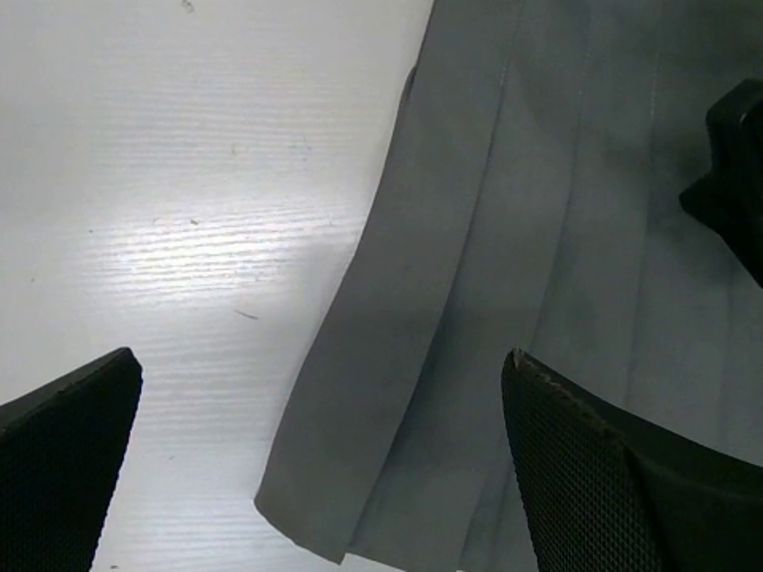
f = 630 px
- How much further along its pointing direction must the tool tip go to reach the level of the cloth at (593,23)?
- 25 cm
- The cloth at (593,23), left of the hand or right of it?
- right
